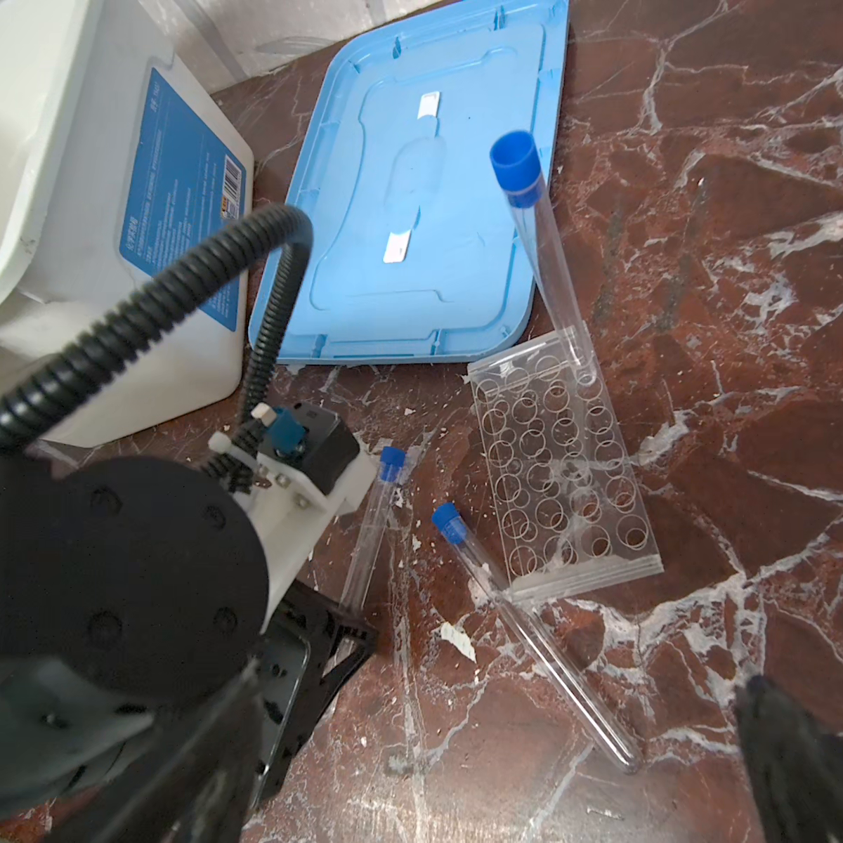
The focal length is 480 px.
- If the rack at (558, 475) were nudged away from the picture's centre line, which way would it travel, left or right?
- right
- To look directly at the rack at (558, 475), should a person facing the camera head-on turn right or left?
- left
